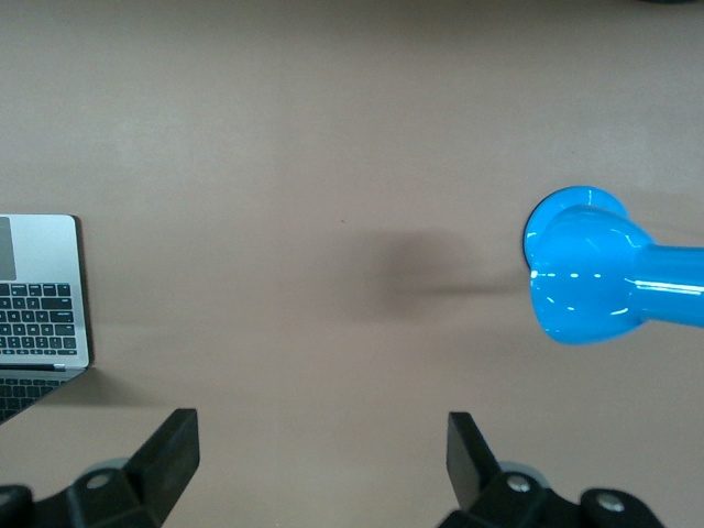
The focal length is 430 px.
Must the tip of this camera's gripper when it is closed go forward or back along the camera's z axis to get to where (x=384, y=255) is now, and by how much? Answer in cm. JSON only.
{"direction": "forward", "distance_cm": 40.7}

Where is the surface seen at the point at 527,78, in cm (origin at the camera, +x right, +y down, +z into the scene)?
(21.9, -23.7, 53.5)

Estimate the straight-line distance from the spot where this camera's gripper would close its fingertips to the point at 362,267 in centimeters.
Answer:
41.3

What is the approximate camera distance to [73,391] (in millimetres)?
599

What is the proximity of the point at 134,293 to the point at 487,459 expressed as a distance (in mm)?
570

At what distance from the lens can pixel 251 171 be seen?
1.807ft

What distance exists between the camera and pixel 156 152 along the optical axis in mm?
546

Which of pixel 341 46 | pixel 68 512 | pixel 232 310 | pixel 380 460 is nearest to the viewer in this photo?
pixel 68 512

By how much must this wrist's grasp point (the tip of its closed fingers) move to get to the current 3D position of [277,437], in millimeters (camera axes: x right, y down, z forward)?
(-100, 188, 448)

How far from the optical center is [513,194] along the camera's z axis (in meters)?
0.56

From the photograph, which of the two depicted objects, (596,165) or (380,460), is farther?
(380,460)

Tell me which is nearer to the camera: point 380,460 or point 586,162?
point 586,162

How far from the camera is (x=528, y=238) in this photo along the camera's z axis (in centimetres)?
56.8

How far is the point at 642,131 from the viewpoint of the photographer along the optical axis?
54.6 cm

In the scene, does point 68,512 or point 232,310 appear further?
point 232,310

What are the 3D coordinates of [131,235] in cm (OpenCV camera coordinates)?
(-29.7, -4.0, 56.4)

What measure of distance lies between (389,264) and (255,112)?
26.1 cm

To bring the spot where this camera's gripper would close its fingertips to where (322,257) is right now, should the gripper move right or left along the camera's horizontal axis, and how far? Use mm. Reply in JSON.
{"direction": "left", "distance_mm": 32}

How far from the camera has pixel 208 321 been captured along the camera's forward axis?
58.3cm

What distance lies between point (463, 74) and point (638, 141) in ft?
0.81

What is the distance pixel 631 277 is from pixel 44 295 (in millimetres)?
672

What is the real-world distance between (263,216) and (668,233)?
543 mm

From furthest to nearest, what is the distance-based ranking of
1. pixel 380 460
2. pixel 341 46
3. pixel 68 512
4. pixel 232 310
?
pixel 380 460, pixel 232 310, pixel 341 46, pixel 68 512

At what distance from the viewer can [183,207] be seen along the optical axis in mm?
558

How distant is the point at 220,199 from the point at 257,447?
0.36 meters

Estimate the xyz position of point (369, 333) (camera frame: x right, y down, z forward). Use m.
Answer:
(0.020, 0.094, 0.587)

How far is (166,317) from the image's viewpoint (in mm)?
582
